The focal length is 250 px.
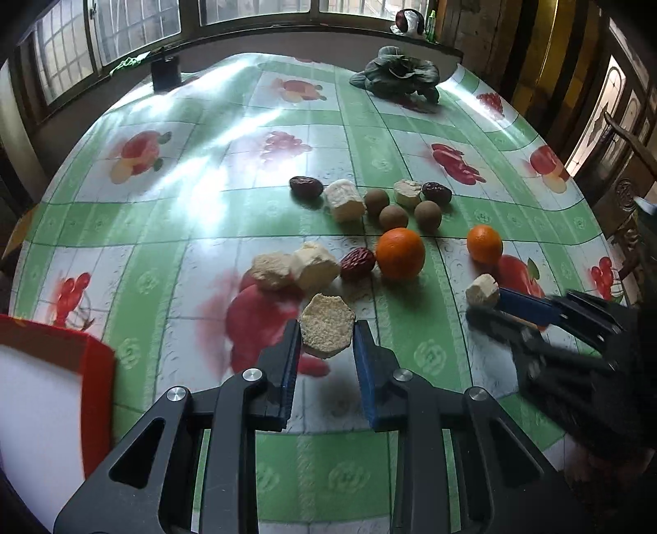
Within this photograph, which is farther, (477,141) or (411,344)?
(477,141)

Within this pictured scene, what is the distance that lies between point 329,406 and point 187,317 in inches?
4.21

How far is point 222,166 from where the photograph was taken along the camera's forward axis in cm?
23.8

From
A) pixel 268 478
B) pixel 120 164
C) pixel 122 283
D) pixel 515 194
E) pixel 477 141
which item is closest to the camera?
pixel 268 478

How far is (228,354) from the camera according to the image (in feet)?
0.456

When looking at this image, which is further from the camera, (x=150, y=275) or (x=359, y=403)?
(x=150, y=275)

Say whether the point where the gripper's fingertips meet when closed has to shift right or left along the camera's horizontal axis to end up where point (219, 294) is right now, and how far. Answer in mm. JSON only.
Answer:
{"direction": "left", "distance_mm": 71}

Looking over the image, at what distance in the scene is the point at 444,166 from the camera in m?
0.262

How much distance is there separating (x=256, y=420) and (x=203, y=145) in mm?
305

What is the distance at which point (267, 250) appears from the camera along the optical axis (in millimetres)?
182

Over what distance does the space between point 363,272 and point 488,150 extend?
336 mm

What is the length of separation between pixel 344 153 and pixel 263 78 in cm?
26.2

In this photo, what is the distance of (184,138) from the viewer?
0.840 feet

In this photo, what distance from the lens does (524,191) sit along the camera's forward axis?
0.258 metres

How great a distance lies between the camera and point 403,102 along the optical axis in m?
0.384

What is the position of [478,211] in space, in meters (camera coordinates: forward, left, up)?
(0.223, -0.158, 0.059)

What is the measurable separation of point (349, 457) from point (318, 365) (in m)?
0.058

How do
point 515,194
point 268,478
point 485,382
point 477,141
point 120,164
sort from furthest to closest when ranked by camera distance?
point 477,141
point 515,194
point 120,164
point 485,382
point 268,478

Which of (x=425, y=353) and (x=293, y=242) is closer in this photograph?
(x=425, y=353)

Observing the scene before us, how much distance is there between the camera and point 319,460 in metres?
0.108

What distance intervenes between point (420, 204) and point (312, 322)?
0.138 m

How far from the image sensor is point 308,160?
0.246m

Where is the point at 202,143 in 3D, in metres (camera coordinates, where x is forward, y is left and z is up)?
(0.261, 0.152, 0.156)

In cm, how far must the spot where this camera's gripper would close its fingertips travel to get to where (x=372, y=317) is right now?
4.1

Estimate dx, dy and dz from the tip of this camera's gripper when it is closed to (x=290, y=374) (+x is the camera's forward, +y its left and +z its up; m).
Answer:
(-0.046, 0.012, -0.003)

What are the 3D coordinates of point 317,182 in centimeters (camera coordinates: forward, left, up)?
(20.5, 0.6, 7.3)

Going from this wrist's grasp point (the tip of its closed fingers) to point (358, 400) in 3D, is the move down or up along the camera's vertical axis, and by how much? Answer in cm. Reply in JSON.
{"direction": "down", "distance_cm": 4.0}
